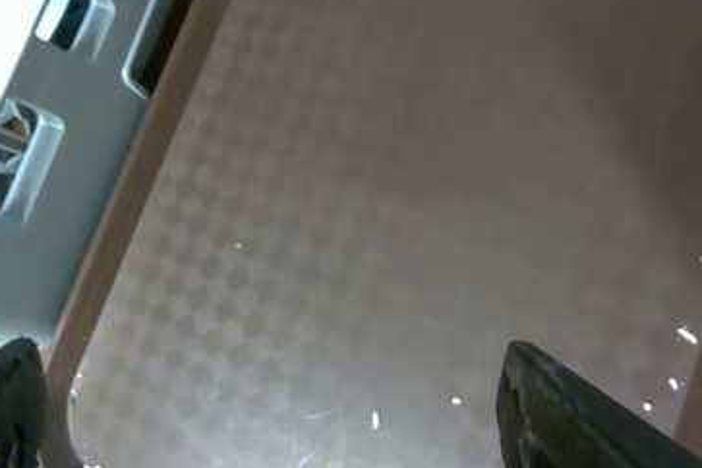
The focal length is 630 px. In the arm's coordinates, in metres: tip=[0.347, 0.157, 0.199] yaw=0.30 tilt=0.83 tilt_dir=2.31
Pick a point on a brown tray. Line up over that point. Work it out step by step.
Brown tray: pixel (497, 99)
Where the gripper would land: (466, 375)
Offset right in the picture ≈ 0.026 m
Offset up in the picture ≈ 0.124 m
Picture right, in the arm's axes = (cos(yaw), sin(yaw)) = (cos(0.30), sin(0.30)) = (0.955, 0.296)
Picture up, in the arm's axes = (-sin(yaw), cos(yaw)) = (-0.296, 0.955)
Move = offset right × picture right + offset up × picture up = 0.026 × (0.955, 0.296) + 0.124 × (-0.296, 0.955) = (-0.012, 0.126) m
New position = tip + move = (0.347, 0.157) + (-0.012, 0.126) = (0.335, 0.283) m
Distance to move = √((-0.012)² + 0.126²) = 0.127 m
Lined up to begin with (within 0.02 m)? 0.127 ≥ 0.02, so no
